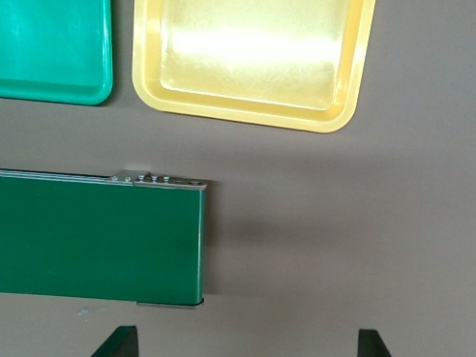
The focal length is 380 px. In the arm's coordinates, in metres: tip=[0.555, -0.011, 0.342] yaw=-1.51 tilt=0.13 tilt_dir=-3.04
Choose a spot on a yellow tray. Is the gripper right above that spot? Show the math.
Yellow tray: pixel (261, 45)
Where the gripper would land: (264, 183)
Error right in the picture ≈ 0.000 m
Error up in the picture ≈ 0.170 m
Picture right, in the arm's axes = (cos(yaw), sin(yaw)) = (cos(-1.51), sin(-1.51)) = (0.061, -0.998)
Picture up, in the arm's axes = (-sin(yaw), cos(yaw)) = (0.998, 0.061)
Move = error right × picture right + error up × picture up = 0.000 × (0.061, -0.998) + 0.170 × (0.998, 0.061) = (0.170, 0.010) m
Goal = tip + move = (0.555, -0.011) + (0.170, 0.010) = (0.725, -0.001) m
Distance to move = √(0.170² + 0.010²) = 0.170 m
Lined up (within 0.02 m)? 0.170 ≥ 0.02, so no
